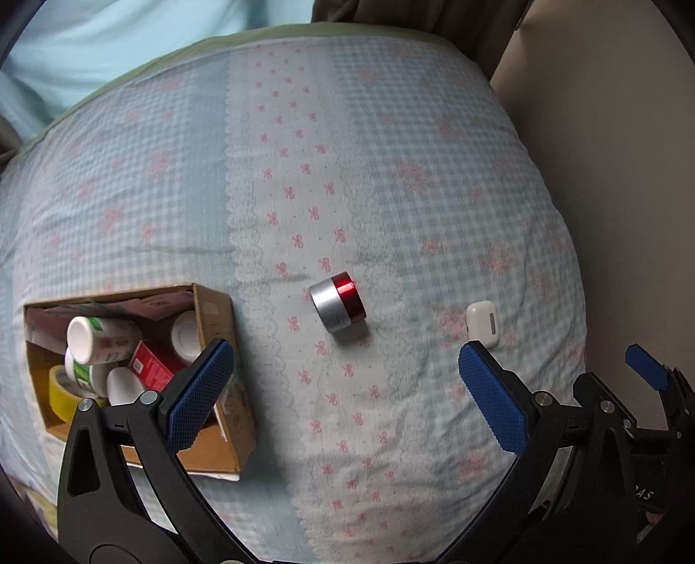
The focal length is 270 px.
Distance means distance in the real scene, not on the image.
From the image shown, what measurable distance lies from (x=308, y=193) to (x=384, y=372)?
0.741 feet

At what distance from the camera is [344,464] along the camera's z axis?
0.813ft

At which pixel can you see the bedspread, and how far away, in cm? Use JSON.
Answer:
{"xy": [391, 174], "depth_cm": 32.8}

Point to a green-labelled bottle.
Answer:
[102,339]

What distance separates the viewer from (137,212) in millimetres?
278

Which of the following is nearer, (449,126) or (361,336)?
(361,336)

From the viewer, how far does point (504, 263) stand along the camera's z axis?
1.036 feet

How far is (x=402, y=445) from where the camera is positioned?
261 mm

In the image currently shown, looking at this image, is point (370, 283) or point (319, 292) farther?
point (370, 283)

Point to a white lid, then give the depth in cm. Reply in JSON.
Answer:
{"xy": [185, 332], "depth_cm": 22.3}

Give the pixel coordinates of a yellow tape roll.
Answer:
(59, 393)

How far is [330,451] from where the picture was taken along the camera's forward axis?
250 millimetres

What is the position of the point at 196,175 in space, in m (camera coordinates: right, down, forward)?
(-0.200, -0.119, 0.299)

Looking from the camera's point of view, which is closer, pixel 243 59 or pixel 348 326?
pixel 348 326

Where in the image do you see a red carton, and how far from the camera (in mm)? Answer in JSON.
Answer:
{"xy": [150, 369], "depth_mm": 213}

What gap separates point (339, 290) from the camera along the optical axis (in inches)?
9.77

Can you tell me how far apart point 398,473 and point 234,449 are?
0.661ft

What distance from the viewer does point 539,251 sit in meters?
0.326

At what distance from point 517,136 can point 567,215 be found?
0.774 feet

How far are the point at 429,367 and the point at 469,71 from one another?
0.571 metres

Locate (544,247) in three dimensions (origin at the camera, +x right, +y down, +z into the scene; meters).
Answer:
(0.304, -0.027, 0.330)

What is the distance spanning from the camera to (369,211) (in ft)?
1.033
